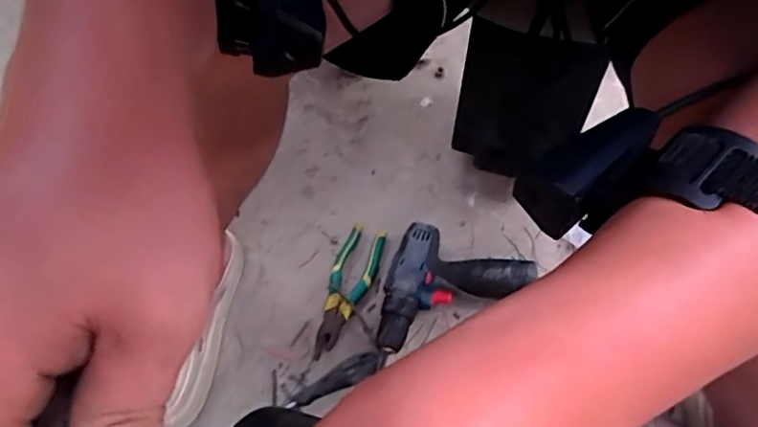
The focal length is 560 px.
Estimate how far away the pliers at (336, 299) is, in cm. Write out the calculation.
Edge pixels: (379, 234), (315, 360)
Physical size parallel to the image plane ~ 19.7 cm
Size in pixels = sqrt((379 - 315)**2 + (360 - 234)**2) = 141 px
Distance = focal length * physical size / size in pixels = 560 * 19.7 / 141 = 78.2 cm
